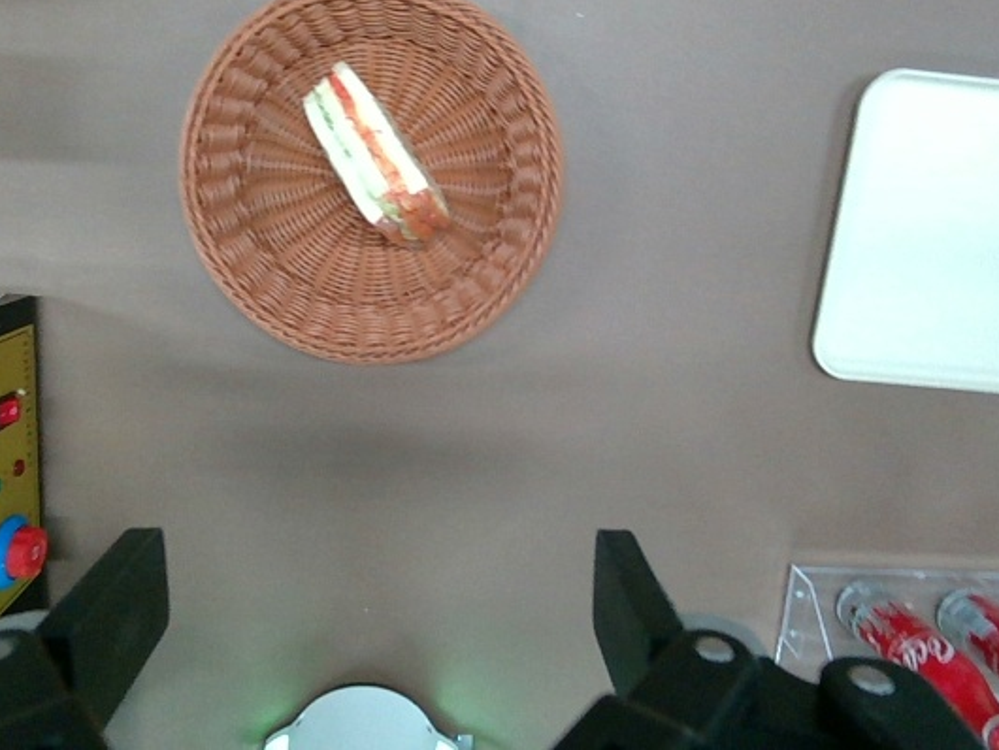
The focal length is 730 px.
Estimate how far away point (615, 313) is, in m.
0.642
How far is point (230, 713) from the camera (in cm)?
70.8
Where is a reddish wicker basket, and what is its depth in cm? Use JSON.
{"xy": [287, 245], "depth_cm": 60.9}
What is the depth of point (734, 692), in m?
0.095
